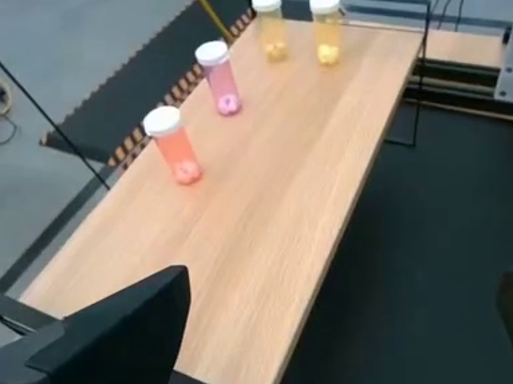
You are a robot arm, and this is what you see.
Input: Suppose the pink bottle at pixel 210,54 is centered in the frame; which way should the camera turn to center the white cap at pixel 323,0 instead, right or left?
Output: Right
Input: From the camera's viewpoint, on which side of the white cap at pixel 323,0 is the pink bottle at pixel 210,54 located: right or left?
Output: Left
